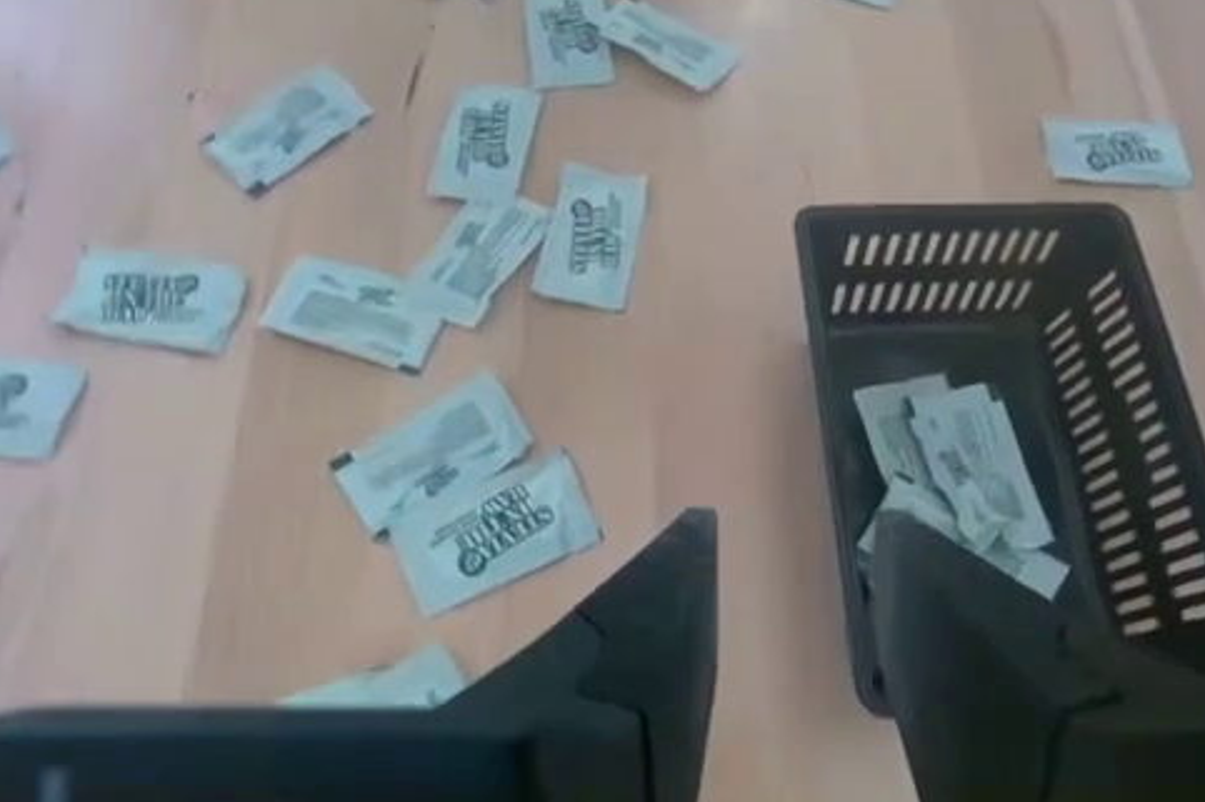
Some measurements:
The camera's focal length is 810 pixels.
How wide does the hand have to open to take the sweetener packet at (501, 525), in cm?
A grasp on the sweetener packet at (501, 525) requires a jaw opening of about 3.5 cm.

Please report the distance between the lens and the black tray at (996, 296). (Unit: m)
The range from the camera to the black tray at (996, 296) is 0.298 m.

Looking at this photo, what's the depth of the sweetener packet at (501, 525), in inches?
The camera is separated from the sweetener packet at (501, 525) by 10.5 in.

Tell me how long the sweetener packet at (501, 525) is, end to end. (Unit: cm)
The estimated length of the sweetener packet at (501, 525) is 6.2 cm.

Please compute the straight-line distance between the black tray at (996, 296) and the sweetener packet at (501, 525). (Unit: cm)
The 3D distance between the black tray at (996, 296) and the sweetener packet at (501, 525) comes to 19.6 cm.

